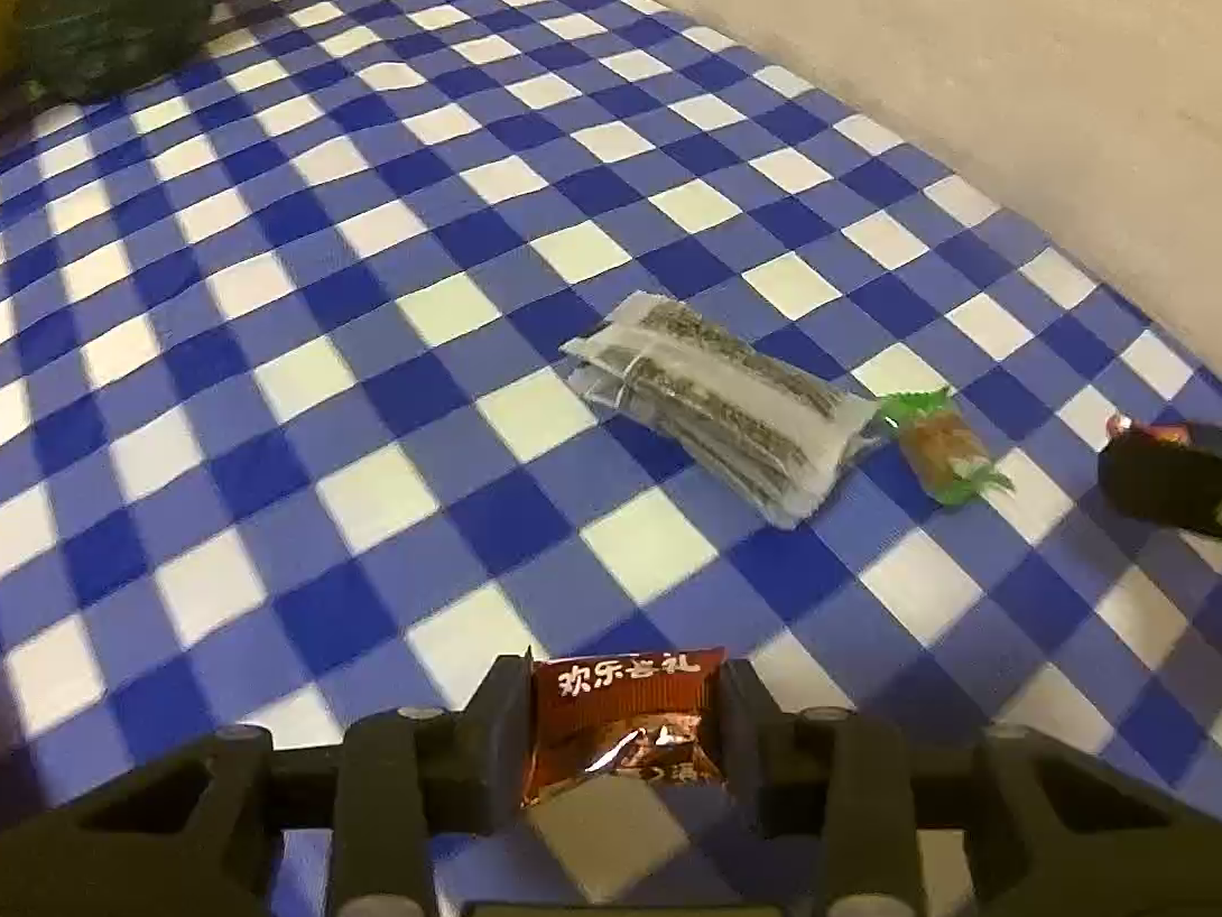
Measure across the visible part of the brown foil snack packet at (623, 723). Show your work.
True span ≈ 2.1 cm
Edges: (618, 657), (627, 775)
Apparent span = √((627 - 618)² + (775 - 657)²) = 118 px
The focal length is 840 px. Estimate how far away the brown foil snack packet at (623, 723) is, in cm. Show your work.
Distance = focal length · true span / apparent span = 840 · 2.1 / 118 = 14.9 cm
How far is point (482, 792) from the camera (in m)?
0.096
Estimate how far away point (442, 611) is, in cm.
21.1
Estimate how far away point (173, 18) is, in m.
0.351
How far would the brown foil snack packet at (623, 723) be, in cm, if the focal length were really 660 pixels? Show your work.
Distance = focal length · true span / apparent span = 660 · 2.1 / 118 = 11.7 cm
